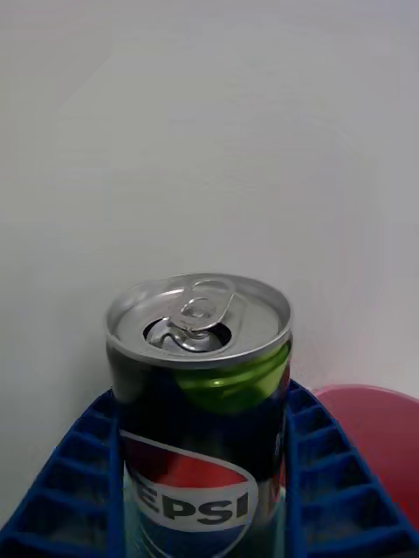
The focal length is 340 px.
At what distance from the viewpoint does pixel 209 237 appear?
233mm

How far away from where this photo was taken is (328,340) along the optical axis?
287 mm

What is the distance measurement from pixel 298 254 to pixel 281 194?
0.046 m

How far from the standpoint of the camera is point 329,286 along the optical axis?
27.0 centimetres

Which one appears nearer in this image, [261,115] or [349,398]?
[261,115]

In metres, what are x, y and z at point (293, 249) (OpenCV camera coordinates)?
(0.063, -0.023, 0.253)

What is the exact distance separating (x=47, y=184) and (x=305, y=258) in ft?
0.594

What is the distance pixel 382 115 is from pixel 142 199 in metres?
0.179

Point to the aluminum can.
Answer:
(198,410)

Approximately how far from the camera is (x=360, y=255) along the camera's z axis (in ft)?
0.888

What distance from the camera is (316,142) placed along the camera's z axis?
0.234 metres

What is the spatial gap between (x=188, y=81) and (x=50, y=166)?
9.5 centimetres

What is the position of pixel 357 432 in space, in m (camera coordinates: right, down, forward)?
(0.143, 0.146, 0.325)

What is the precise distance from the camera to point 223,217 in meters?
0.231

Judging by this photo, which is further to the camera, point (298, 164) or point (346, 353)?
point (346, 353)

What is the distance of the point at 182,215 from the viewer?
22.3cm

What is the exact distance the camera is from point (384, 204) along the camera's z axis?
0.263 m

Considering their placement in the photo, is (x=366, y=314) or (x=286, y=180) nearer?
(x=286, y=180)
